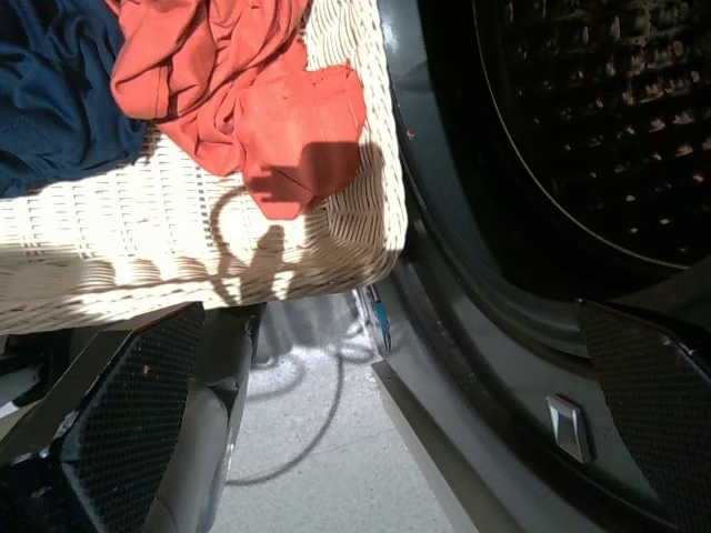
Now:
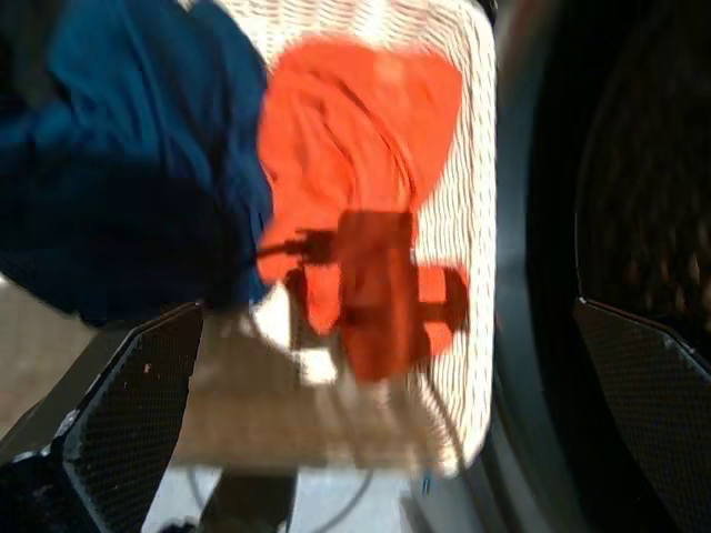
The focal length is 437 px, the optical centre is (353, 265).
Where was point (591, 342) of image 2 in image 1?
on the gripper
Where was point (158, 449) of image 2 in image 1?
on the gripper
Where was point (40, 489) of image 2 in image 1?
on the gripper
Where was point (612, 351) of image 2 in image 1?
on the gripper
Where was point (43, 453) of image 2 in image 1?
on the gripper
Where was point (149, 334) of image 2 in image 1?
on the gripper
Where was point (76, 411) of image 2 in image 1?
on the gripper
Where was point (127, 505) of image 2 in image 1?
on the gripper
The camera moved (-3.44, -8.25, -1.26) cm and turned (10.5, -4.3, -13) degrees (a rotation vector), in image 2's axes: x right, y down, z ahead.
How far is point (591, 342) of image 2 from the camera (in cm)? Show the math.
Same point in image 1: it moves with the camera, so can't triangulate
Depth ≈ 9.6 cm
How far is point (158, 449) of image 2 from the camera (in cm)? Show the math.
Same point in image 1: it moves with the camera, so can't triangulate
Depth ≈ 8.4 cm
